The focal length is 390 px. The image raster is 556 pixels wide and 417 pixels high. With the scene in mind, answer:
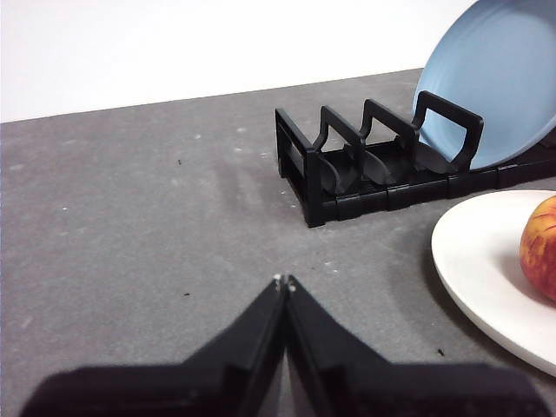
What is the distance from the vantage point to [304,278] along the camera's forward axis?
0.311 metres

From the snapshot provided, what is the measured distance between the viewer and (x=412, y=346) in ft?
0.829

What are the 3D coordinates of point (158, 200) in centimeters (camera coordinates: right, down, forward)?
(-13.6, -1.0, 42.6)

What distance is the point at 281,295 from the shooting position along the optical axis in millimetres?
113

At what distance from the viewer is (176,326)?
27.7 centimetres

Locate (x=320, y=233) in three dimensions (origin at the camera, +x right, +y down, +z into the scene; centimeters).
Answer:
(3.2, 2.2, 36.1)

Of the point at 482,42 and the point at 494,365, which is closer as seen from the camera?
the point at 494,365

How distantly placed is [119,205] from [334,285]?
0.252 m

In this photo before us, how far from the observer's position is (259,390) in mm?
83

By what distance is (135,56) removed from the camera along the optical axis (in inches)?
27.18

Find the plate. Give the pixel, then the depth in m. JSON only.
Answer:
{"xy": [474, 260], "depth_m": 0.310}

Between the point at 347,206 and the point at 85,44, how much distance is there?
0.560 meters

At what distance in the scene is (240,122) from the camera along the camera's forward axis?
0.619 metres

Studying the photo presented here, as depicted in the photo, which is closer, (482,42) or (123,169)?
(482,42)

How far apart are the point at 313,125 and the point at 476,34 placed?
0.780 ft

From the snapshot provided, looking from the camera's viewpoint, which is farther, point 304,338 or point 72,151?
point 72,151

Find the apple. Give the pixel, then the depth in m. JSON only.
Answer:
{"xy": [540, 249], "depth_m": 0.250}

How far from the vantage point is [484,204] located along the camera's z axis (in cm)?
34.5

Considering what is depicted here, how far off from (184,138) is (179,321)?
0.352 meters
